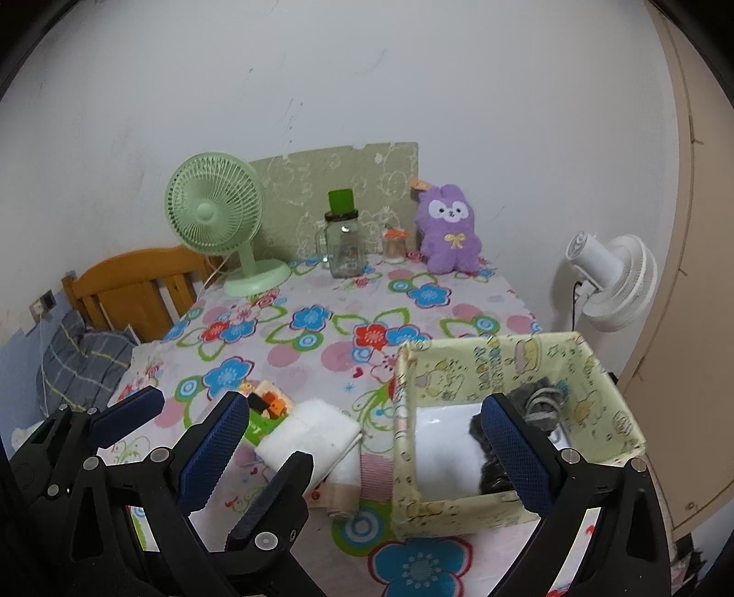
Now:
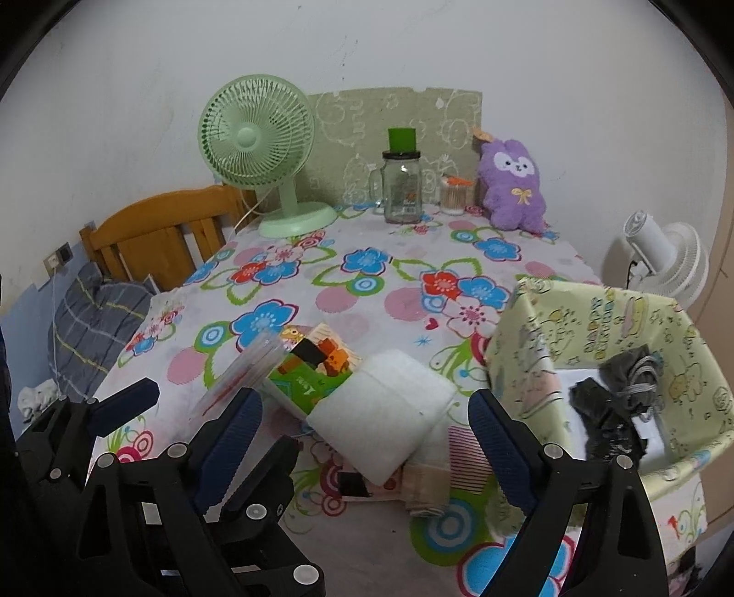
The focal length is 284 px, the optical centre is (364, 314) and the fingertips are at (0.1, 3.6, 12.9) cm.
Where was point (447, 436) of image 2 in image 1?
[359, 461]
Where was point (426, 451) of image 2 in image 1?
[339, 472]
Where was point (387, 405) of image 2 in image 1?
[308, 439]
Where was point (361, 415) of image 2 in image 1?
[290, 447]
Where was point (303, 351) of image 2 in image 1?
[251, 401]
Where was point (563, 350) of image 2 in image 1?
[457, 390]
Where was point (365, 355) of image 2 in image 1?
[298, 402]
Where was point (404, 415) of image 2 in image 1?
[320, 446]
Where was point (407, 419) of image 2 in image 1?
[322, 449]
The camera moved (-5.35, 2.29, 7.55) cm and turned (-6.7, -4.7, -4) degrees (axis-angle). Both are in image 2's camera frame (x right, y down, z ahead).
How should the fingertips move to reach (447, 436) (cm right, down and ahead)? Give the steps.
Match in image 1: (359, 461)
Lens distortion: too large to triangulate
Depth ≈ 18.5 cm
Right of the camera ≈ 6.0 cm
Down from the camera ≈ 8.8 cm
From the fingertips = (right, down, depth) − fingertips = (6.0, 8.8, 18.5) − (0.1, 3.6, 12.9) = (5.9, 5.2, 5.6) cm
Between the fingers? no
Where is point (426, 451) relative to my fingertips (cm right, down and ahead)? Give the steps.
Match in image 1: (339, 472)
Lens distortion: too large to triangulate
Depth ≈ 17.4 cm
Right of the camera ≈ 4.2 cm
Down from the camera ≈ 9.3 cm
From the fingertips = (right, down, depth) − fingertips = (4.2, 9.3, 17.4) − (0.1, 3.6, 12.9) = (4.1, 5.7, 4.5) cm
Between the fingers? no
